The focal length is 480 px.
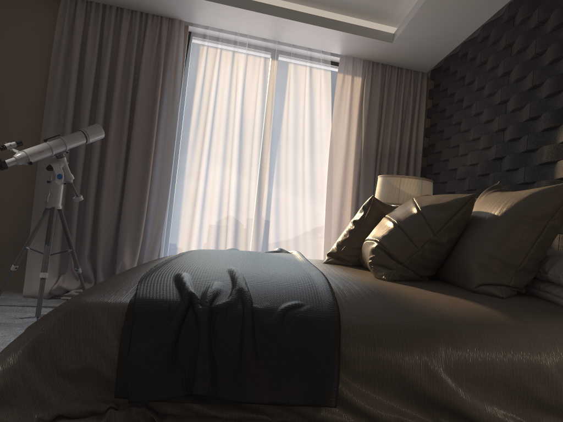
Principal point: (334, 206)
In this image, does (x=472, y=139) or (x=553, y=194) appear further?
(x=472, y=139)

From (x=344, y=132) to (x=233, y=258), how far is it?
9.52 ft

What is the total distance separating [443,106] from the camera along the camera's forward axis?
4.49 meters

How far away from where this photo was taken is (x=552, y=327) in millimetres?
1511

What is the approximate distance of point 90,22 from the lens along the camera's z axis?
4.09m

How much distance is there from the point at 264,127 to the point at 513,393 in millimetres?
3621

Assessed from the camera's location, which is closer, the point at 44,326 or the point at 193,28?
the point at 44,326

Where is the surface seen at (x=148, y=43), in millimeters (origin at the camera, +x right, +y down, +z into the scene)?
(-1631, -1423, 4233)

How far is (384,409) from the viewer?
1.31 metres

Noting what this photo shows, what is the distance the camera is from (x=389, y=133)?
4.93 metres

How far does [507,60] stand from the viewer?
131 inches

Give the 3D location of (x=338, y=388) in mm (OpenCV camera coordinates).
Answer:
(9, 476, 1263)

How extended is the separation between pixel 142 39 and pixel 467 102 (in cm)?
285

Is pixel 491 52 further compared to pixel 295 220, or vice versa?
pixel 295 220

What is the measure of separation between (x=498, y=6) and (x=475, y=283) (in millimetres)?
2463

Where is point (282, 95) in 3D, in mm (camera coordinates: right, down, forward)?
(-496, -1058, 4636)

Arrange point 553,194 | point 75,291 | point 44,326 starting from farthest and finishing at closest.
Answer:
point 75,291
point 553,194
point 44,326

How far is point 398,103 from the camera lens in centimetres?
503

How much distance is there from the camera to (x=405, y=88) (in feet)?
16.5

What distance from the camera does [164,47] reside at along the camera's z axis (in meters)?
4.26

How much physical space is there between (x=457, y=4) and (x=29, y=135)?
3598mm

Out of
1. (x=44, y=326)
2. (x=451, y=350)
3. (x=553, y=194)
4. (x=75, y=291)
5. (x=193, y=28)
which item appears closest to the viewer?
(x=44, y=326)

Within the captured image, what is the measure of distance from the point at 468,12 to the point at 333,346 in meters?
3.11
